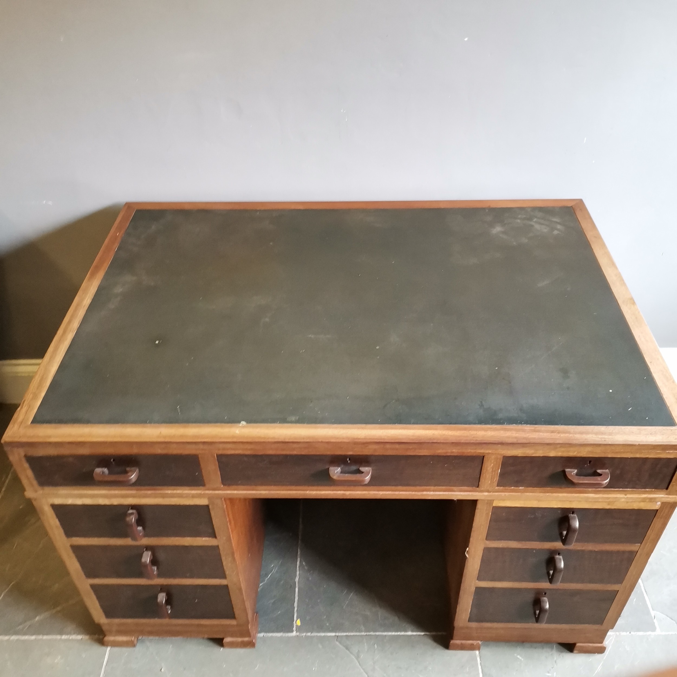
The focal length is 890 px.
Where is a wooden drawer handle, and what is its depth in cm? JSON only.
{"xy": [589, 479], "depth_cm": 176.2}
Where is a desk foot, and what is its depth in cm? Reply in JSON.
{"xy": [585, 648], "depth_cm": 217.9}
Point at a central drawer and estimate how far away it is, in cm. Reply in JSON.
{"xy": [352, 470], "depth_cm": 179.8}
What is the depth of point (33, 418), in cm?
177.5
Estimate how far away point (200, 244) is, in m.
2.15
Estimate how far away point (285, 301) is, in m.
1.99
